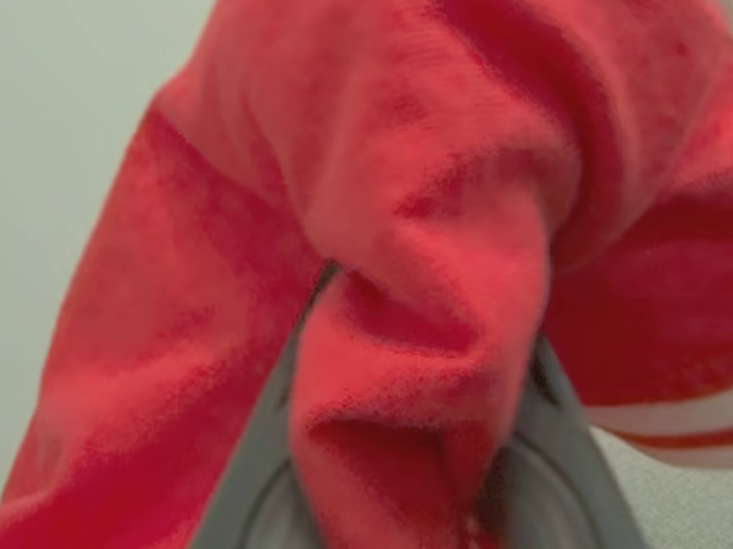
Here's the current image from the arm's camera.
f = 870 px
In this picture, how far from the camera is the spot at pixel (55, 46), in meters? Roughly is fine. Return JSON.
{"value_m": 0.68}
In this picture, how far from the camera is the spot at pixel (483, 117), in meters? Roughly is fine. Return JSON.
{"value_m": 0.07}
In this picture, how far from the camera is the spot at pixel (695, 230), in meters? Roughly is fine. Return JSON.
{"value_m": 0.10}
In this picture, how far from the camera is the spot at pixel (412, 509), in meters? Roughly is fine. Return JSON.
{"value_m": 0.07}
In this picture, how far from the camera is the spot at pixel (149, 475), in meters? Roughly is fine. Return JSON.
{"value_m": 0.10}
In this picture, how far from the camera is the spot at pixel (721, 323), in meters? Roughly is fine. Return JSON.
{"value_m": 0.10}
